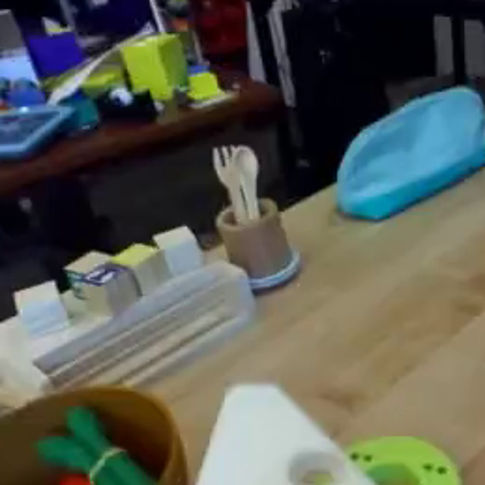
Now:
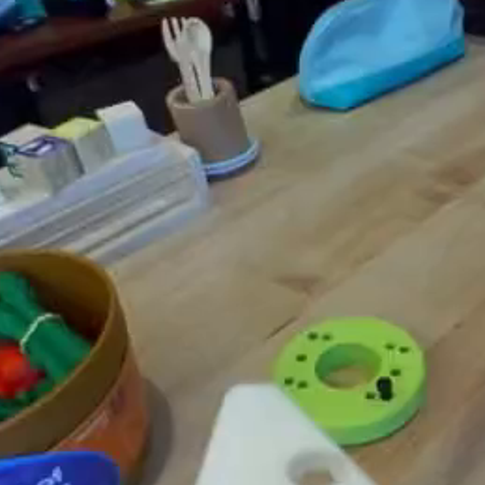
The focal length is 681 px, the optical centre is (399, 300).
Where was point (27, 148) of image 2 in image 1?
[91, 276]
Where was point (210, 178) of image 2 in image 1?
[256, 292]
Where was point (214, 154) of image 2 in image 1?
[259, 270]
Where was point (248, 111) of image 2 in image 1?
[289, 224]
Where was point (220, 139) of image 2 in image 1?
[264, 256]
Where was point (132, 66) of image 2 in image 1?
[173, 154]
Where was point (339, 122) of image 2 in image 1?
[374, 232]
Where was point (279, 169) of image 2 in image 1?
[319, 281]
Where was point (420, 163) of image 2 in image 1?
[452, 273]
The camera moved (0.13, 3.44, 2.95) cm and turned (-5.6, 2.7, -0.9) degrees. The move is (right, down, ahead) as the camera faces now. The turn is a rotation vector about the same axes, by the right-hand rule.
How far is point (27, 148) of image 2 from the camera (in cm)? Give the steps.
Match in image 1: (91, 276)
Lens distortion: small
With the camera's turn undone = (91, 276) rotated by (5.6, -2.7, 0.9) degrees = (49, 202)
Disparity in y = 202 − 148 = 54 px
Pixels from centre = 202 − 300 = -98 px
Depth = (focal length × move down − pixels from centre × move ahead) ÷ disparity = (681 × 3.44 − (-98) × 2.95) ÷ 54 = (2342.64 − (-289.1)) ÷ 54 = 2631.74 ÷ 54 = 48.7 cm
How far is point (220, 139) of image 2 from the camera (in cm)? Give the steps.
Match in image 1: (264, 256)
Lens distortion: small
With the camera's turn undone = (264, 256) rotated by (5.6, -2.7, 0.9) degrees = (230, 185)
Disparity in y = 185 − 139 = 46 px
Pixels from centre = 185 − 300 = -115 px
Depth = (focal length × move down − pixels from centre × move ahead) ÷ disparity = (681 × 3.44 − (-115) × 2.95) ÷ 46 = (2342.64 − (-339.25)) ÷ 46 = 2681.89 ÷ 46 = 58.3 cm
